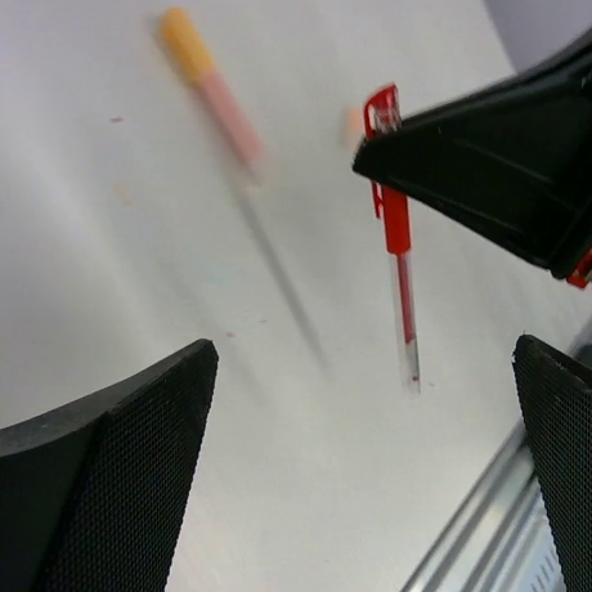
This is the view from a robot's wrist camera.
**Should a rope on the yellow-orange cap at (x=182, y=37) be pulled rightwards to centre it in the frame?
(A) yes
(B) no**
(A) yes

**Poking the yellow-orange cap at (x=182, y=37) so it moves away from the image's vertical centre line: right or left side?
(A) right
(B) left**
(A) right

